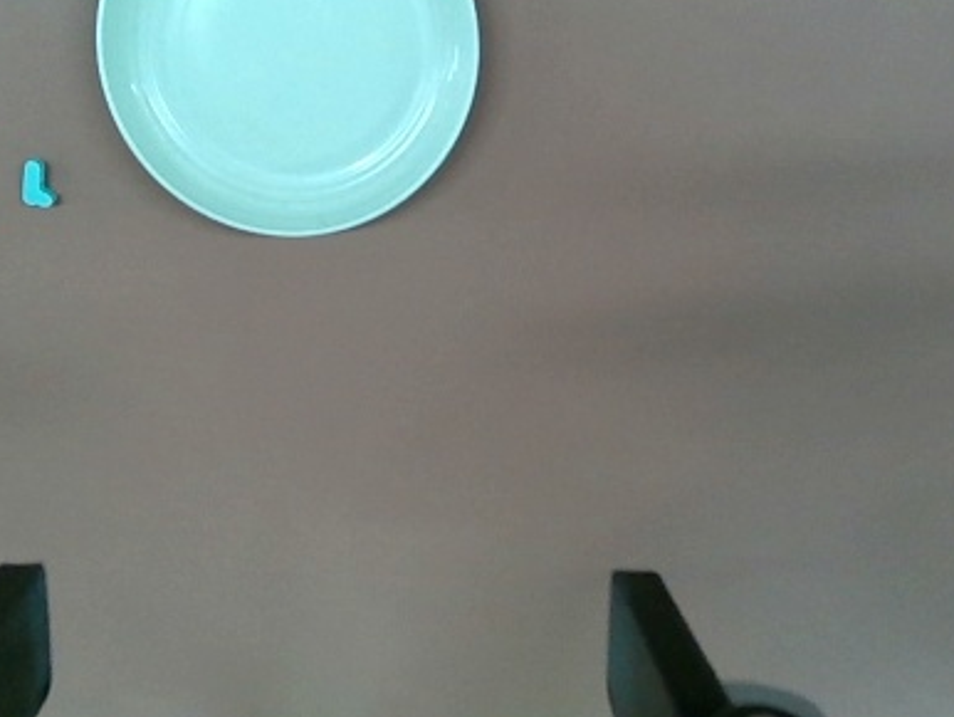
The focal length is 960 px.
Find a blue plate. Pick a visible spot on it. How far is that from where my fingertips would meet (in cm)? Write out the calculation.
Where the fingertips would meet: at (338, 592), depth ~ 16.4 cm
Blue plate: at (287, 16), depth ~ 51.4 cm
Forward = object depth - fingertip depth = 51.4 - 16.4 = 35.0 cm
Right of the fingertips ~ -5.0 cm
Down from the fingertips ~ -18.2 cm
Distance = sqrt(forward**2 + right**2 + down**2) = sqrt(35.0**2 + (-5.0)**2 + (-18.2)**2) = 39.8 cm
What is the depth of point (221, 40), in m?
0.517
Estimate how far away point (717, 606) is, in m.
0.621
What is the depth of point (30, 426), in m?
0.584
